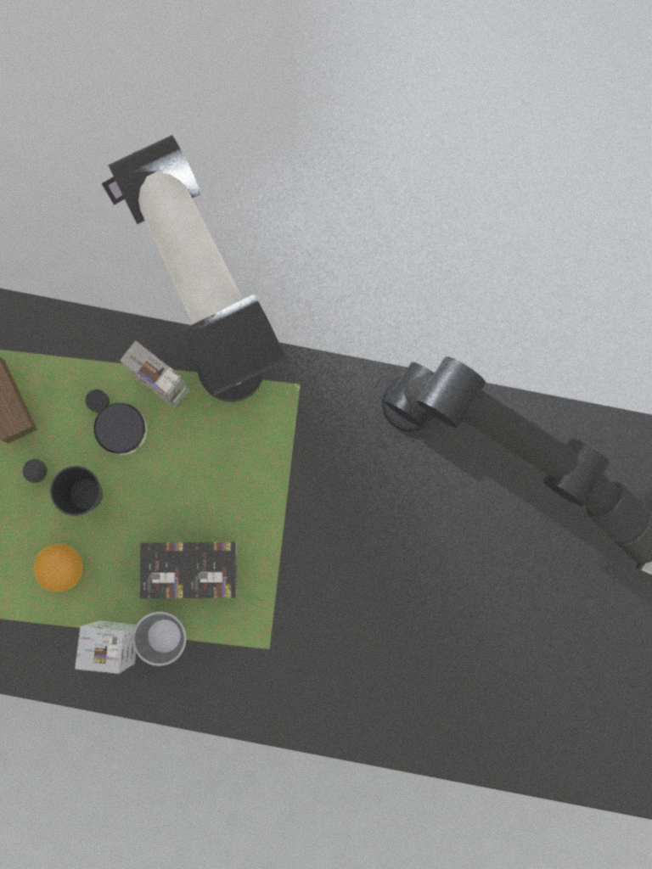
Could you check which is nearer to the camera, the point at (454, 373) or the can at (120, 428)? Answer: the point at (454, 373)
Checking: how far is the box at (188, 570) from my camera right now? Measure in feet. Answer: 6.9 feet
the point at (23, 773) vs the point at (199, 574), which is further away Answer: the point at (23, 773)
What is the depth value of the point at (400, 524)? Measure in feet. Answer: 7.2 feet
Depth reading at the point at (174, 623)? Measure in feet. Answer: 7.1 feet
